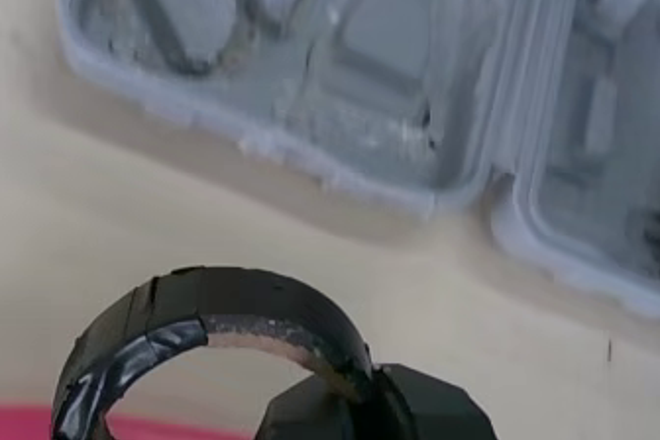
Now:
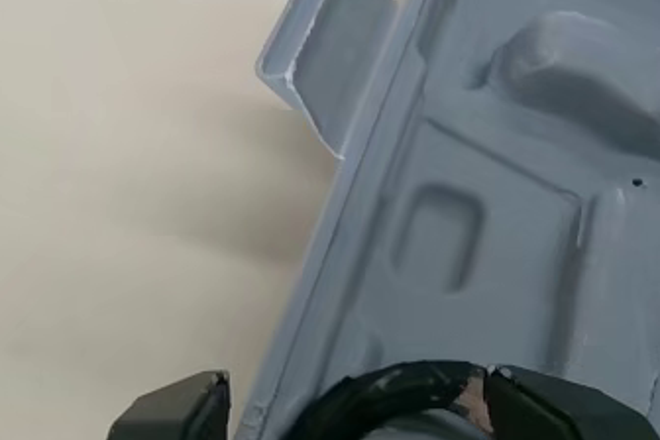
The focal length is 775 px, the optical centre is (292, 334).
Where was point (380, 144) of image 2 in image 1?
out of view
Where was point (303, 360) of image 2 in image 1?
out of view
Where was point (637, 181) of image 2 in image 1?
out of view
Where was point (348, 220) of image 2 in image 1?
out of view
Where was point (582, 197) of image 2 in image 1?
out of view
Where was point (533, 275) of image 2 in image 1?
out of view
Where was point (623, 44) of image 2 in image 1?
out of view
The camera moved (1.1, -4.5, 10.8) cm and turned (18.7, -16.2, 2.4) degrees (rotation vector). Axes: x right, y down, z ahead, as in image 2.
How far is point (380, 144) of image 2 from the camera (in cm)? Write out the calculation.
In image 1: out of view, so can't triangulate
Depth ≈ 14.6 cm
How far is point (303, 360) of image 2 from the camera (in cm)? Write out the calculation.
In image 1: out of view, so can't triangulate
Depth ≈ 12.8 cm
